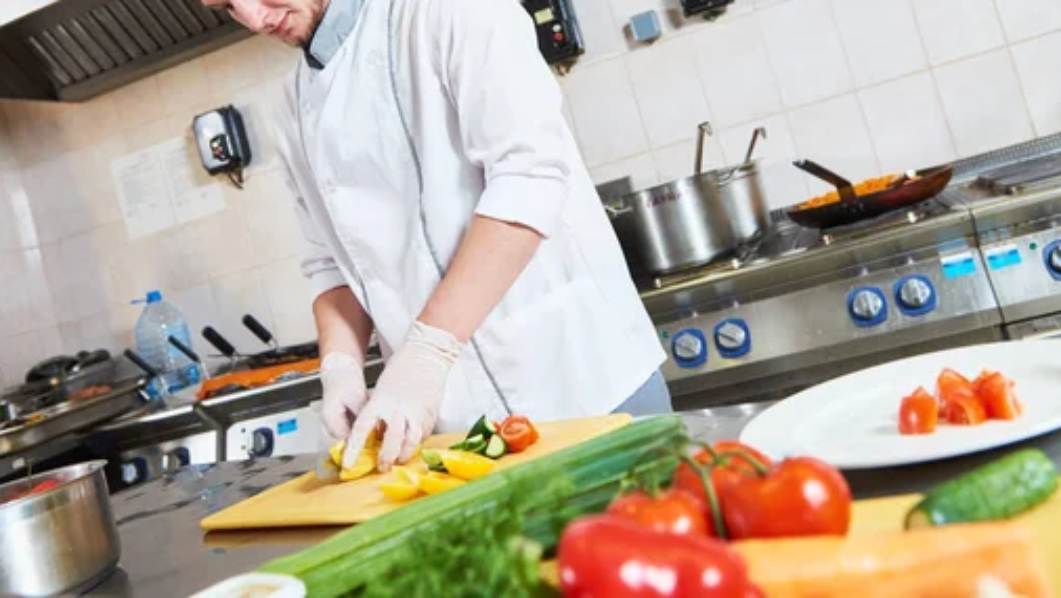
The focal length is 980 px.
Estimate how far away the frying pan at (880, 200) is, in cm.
203.1
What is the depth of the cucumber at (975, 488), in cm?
57.7
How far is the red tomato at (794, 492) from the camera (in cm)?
56.4
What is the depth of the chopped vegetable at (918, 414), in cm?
79.4
